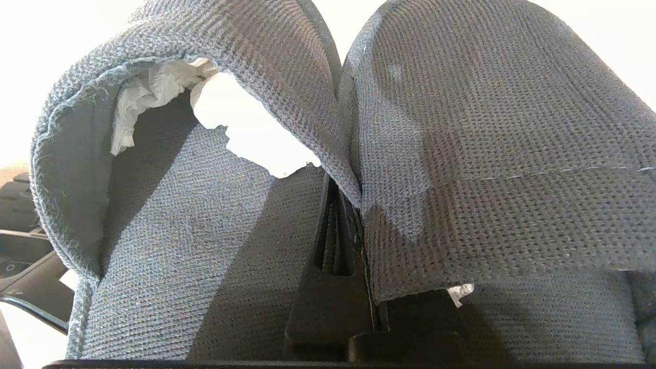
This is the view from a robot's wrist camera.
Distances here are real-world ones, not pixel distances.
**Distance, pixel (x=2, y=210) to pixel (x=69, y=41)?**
around 206 mm

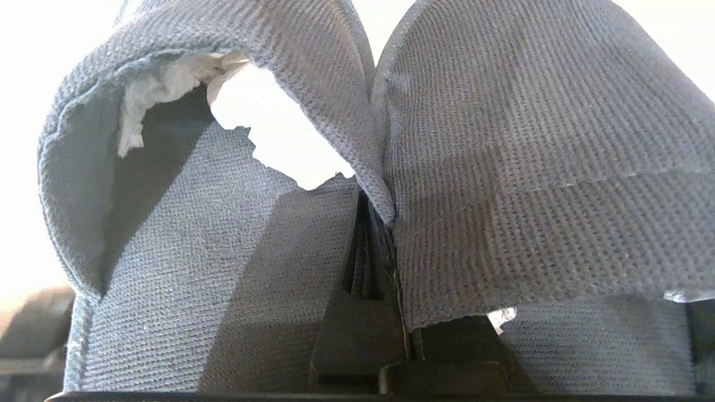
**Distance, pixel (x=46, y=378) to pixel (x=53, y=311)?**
around 92 mm

